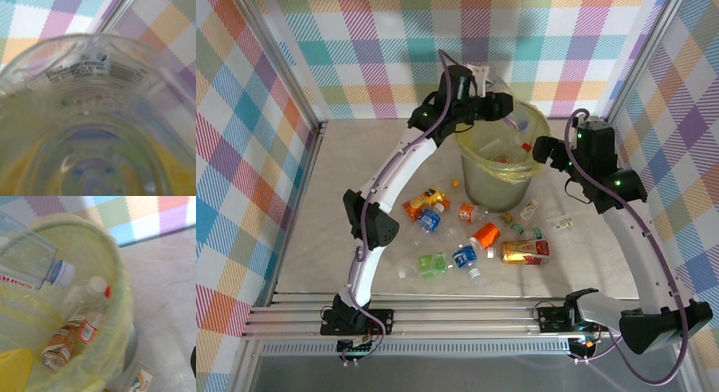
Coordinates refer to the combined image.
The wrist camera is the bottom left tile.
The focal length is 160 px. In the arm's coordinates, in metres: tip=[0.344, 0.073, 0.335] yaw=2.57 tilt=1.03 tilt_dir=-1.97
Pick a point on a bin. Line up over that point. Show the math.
Bin: pixel (119, 318)
Spot straight below the gripper: (148, 380)
Gap right in the image ≈ -0.005 m
Gap up in the image ≈ 0.042 m
Image right, in the arm's axes = (cos(yaw), sin(yaw)) = (cos(2.57), sin(2.57)) = (-0.841, 0.541)
Image up, in the arm's axes = (-sin(yaw), cos(yaw)) = (-0.541, -0.841)
Move = gap right * image right + gap up * image up = -0.005 * (-0.841, 0.541) + 0.042 * (-0.541, -0.841) = (-0.019, -0.038) m
Goal = tip + move = (0.344, 0.073) + (-0.019, -0.038) = (0.325, 0.035) m
Length of the move = sqrt((-0.019)^2 + (-0.038)^2) = 0.042 m
Lined up to begin with (within 0.02 m)? 0.042 >= 0.02, so no
